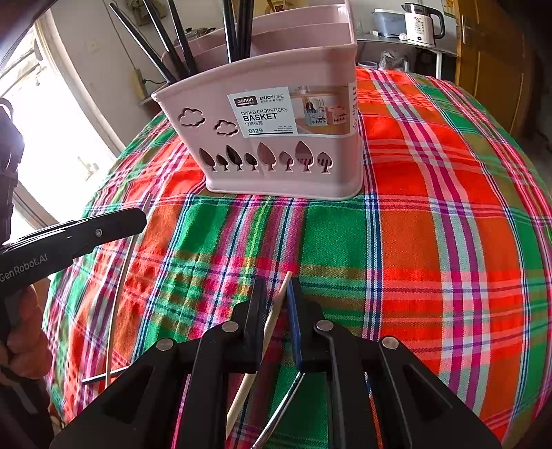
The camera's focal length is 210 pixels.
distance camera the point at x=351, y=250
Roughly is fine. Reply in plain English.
From the look of it, the point at x=351, y=250 is 0.13m from the camera.
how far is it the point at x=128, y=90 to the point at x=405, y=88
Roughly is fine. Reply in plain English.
Taking depth into account, the point at x=128, y=90 and the point at x=405, y=88 are 1.43m apart.
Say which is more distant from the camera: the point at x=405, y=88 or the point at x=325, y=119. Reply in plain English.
Between the point at x=325, y=119 and the point at x=405, y=88, the one that lies farther from the camera is the point at x=405, y=88.
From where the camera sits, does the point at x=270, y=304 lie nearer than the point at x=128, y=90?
Yes.
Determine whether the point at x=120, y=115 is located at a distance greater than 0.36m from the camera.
Yes.
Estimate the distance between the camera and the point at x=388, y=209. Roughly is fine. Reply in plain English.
In this image, the depth of the point at x=388, y=209 is roughly 0.14m.
